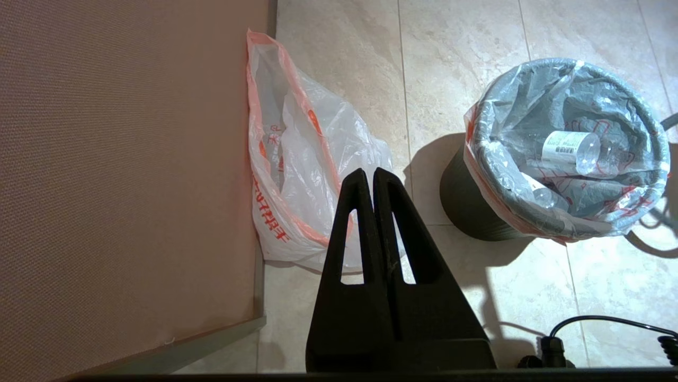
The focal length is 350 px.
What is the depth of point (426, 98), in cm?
81.4
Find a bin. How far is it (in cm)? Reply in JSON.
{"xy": [466, 204], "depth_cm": 60.0}
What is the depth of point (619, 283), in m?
0.68
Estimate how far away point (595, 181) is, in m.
0.49
